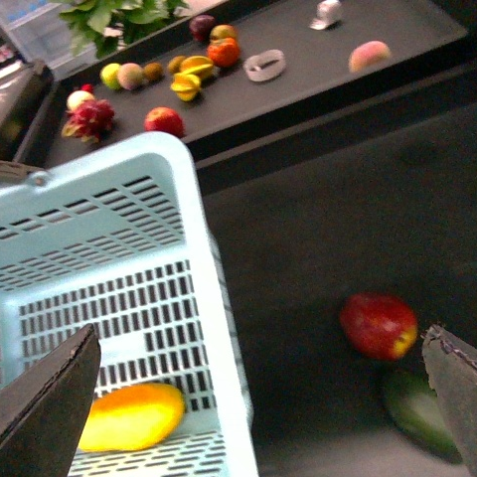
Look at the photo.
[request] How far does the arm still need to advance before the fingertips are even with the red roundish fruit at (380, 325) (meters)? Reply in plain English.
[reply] In the gripper's forward direction, the gap from the tips to the red roundish fruit at (380, 325) measures 0.270 meters.
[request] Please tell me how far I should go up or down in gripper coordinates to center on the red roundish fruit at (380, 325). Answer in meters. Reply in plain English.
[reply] The up/down offset of the red roundish fruit at (380, 325) from the tool axis, in the gripper's frame, is 0.240 meters down.
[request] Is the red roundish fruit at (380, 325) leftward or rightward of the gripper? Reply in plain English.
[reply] From the hand's current position, the red roundish fruit at (380, 325) is to the right.
